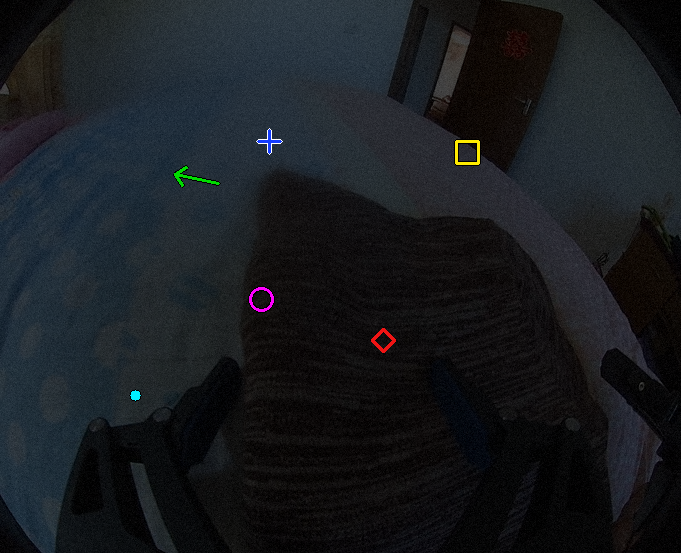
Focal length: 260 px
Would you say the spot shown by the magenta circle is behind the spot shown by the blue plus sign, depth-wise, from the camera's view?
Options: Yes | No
No
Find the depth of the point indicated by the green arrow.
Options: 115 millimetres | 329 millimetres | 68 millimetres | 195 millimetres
195 millimetres
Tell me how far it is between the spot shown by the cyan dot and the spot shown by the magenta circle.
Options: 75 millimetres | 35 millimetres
75 millimetres
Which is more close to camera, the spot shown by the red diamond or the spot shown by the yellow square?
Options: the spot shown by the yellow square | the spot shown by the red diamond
the spot shown by the red diamond
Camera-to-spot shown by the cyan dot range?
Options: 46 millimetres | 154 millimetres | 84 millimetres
84 millimetres
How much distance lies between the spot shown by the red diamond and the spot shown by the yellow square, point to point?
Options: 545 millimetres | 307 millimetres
545 millimetres
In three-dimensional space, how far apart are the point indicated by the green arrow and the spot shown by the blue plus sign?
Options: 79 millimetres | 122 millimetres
122 millimetres
